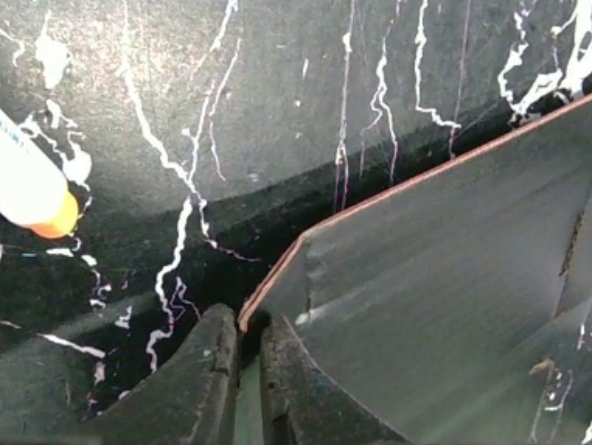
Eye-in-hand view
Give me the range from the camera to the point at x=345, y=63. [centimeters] 16.2 centimeters
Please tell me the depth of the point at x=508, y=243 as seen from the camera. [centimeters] 23.3 centimeters
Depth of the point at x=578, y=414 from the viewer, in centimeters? 36.5 centimeters
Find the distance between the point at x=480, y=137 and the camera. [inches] 8.1 inches
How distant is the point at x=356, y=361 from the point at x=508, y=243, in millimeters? 69 millimeters
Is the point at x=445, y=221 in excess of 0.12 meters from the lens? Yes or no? yes
